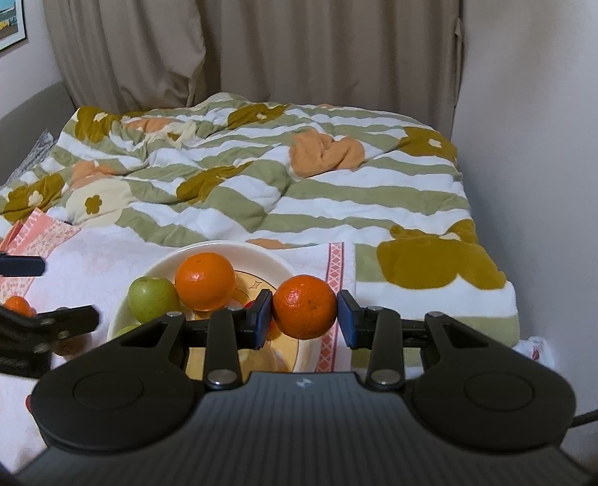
**Guess how far the surface at (162, 306) is from the lens. Tell me briefly.**
Maybe 8.5 inches.

**What depth would a depth sensor at the camera report for the surface at (537, 251)? Tell me briefly.**
Close to 19.3 inches.

**Say which is nearer to the lens: the surface at (460, 227) or the surface at (167, 171). Answer in a sentence.**
The surface at (460, 227) sits closer.

**In this picture, how far from the camera is the surface at (254, 175)? Tell me briefly.**
About 26.6 inches.

